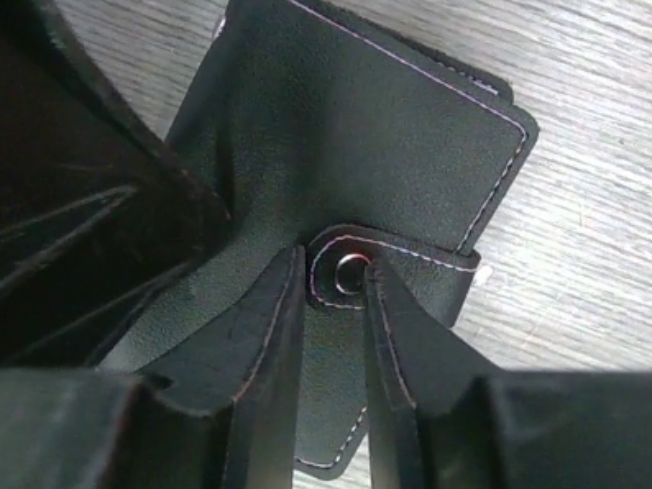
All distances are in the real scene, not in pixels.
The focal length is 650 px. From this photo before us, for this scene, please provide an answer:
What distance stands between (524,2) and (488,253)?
6.4 centimetres

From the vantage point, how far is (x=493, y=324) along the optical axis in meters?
0.175

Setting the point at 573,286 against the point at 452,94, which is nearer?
the point at 452,94

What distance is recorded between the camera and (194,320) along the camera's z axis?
166 mm

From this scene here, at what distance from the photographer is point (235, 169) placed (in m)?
0.153

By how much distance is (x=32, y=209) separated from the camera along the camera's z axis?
0.101 m

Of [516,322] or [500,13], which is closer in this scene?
[500,13]

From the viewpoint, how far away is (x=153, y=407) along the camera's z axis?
42 millimetres

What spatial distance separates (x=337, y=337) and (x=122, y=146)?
7.3cm

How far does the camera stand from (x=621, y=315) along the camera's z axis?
0.568 ft

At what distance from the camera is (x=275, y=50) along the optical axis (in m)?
0.144

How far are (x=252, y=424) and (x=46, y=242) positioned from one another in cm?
5.4

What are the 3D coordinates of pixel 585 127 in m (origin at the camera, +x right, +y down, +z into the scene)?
(0.066, -0.030, 0.160)

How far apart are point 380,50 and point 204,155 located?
4.8 centimetres

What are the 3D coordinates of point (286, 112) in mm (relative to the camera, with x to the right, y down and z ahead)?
(-9, -31, 148)

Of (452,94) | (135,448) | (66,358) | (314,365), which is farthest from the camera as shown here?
(314,365)

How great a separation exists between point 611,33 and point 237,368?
0.419ft

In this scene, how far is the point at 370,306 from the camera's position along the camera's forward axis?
0.111 meters

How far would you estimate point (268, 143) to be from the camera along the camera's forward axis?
151 mm

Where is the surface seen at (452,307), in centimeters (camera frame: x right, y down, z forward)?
(3.1, 1.5, 15.7)

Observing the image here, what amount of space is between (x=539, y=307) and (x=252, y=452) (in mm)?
127

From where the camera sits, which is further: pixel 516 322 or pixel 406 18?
pixel 516 322

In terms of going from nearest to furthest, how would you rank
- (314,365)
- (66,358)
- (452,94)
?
(66,358) < (452,94) < (314,365)
